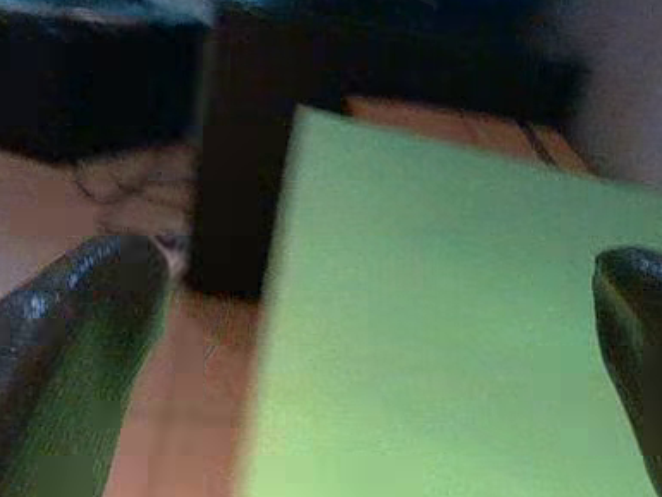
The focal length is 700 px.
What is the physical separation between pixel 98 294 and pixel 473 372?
340 mm

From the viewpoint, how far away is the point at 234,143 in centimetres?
95.9

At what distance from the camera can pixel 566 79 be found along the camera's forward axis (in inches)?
36.76

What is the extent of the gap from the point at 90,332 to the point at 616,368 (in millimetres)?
69

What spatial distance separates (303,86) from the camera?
2.985 ft

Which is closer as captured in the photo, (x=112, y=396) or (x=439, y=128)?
(x=112, y=396)

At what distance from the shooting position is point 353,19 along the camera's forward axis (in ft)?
2.878

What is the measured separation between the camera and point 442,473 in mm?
334

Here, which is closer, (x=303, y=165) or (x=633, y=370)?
(x=633, y=370)

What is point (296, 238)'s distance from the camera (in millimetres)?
460

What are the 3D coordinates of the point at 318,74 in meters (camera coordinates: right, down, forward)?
(-0.017, -0.228, 0.901)

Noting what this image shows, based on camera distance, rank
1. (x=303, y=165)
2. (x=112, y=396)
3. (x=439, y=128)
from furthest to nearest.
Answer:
(x=439, y=128) > (x=303, y=165) > (x=112, y=396)

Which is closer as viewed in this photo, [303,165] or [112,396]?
[112,396]

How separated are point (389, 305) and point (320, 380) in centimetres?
8.5

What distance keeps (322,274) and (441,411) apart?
0.381ft

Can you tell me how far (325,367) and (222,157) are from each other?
647 mm

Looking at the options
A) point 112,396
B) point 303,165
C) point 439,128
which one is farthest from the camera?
point 439,128

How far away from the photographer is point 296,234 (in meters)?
0.464

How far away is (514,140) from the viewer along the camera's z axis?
2.973 ft

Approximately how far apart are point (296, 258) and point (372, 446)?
5.65 inches

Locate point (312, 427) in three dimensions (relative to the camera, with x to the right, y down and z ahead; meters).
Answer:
(-0.009, 0.085, 0.338)

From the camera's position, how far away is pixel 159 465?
34.97 inches

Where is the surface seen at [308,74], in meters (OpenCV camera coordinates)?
(-0.030, -0.228, 0.901)
